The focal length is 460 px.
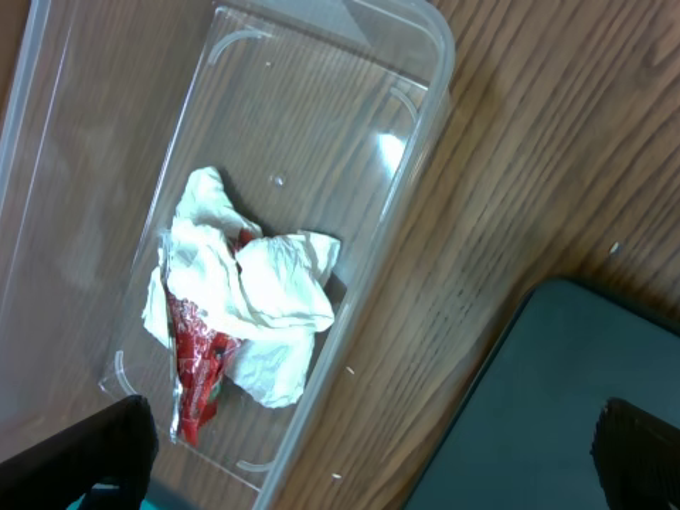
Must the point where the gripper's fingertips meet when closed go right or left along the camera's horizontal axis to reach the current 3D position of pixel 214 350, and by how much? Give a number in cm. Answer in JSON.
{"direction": "left", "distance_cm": 8.3}

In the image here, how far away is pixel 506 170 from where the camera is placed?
9.72 inches

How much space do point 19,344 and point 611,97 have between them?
360mm

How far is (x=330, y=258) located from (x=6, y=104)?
11.13 inches

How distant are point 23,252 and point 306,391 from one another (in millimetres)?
174

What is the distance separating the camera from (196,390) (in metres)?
0.289

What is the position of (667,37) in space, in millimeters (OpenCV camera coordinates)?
(162, -108, 213)

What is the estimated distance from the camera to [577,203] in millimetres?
237

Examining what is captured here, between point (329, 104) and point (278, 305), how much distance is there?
122 mm

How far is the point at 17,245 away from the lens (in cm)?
25.4

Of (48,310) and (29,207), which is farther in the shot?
(48,310)

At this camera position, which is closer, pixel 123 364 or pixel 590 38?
pixel 590 38

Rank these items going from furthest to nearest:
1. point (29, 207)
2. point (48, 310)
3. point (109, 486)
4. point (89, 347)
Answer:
1. point (89, 347)
2. point (48, 310)
3. point (29, 207)
4. point (109, 486)

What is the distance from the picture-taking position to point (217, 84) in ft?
0.974

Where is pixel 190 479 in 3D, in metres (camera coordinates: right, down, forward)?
(-0.110, 0.167, 0.349)

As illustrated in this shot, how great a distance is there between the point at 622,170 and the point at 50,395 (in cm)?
38.4

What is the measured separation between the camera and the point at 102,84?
25.2cm

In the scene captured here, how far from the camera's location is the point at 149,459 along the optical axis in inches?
3.89

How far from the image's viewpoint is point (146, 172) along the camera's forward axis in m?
0.314

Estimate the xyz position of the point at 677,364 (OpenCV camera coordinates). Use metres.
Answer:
(0.176, 0.057, 0.226)

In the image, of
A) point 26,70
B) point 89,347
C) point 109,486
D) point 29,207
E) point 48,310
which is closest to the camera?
point 109,486

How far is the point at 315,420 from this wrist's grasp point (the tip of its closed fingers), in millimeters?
227

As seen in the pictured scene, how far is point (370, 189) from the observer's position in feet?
0.897

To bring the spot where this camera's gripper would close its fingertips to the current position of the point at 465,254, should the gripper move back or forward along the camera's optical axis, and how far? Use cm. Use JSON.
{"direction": "forward", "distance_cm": 16.6}

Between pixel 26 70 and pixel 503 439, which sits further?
pixel 503 439

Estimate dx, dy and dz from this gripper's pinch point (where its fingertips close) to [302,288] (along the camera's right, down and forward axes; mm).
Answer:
(-27, -16, 169)

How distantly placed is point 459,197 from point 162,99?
0.195 meters
